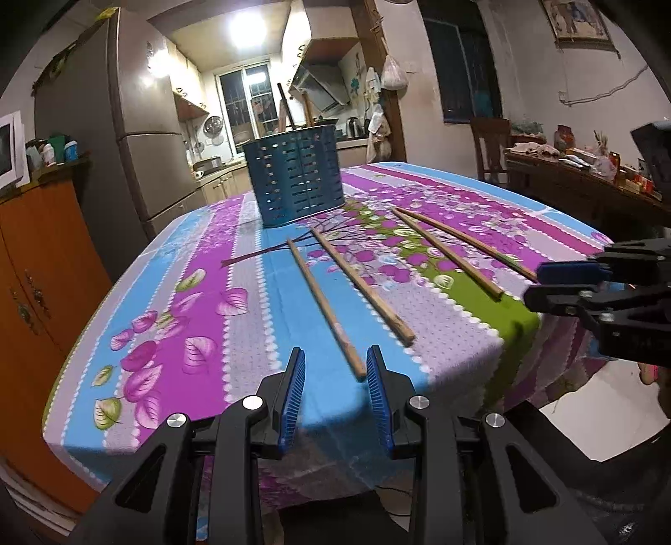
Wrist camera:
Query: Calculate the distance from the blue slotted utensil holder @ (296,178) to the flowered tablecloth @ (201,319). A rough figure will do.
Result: The blue slotted utensil holder @ (296,178) and the flowered tablecloth @ (201,319) sit about 10 inches from each other.
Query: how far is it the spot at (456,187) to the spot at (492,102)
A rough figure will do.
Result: The distance from the spot at (456,187) to the spot at (492,102) is 84 inches.
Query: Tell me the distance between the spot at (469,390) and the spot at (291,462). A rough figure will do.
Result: Measured point to point, the spot at (469,390) and the spot at (291,462) are 5 inches apart.
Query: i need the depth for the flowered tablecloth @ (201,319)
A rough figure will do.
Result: In this image, the depth of the flowered tablecloth @ (201,319) is roughly 9 inches.
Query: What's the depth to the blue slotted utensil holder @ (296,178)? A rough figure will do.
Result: Along the camera's viewing axis, the blue slotted utensil holder @ (296,178) is 14 inches out.
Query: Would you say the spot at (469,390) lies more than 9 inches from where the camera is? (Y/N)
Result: N
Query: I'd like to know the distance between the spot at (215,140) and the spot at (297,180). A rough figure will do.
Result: The real-world distance between the spot at (215,140) and the spot at (297,180) is approximately 137 inches.
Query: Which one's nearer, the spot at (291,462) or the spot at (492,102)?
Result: Of the two, the spot at (291,462) and the spot at (492,102), the one nearest the camera is the spot at (291,462).
